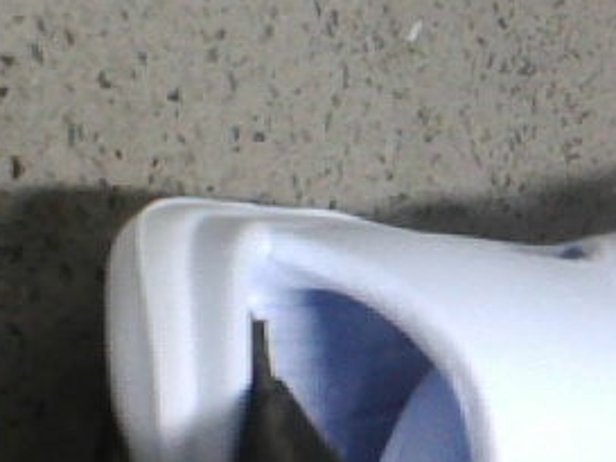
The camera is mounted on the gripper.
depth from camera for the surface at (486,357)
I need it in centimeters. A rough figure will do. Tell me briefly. It's roughly 15 cm from the lens.
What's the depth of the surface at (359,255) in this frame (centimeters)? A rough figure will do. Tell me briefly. About 15 cm from the camera.
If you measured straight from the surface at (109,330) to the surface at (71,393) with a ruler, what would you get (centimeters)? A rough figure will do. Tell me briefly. My estimate is 1 cm.
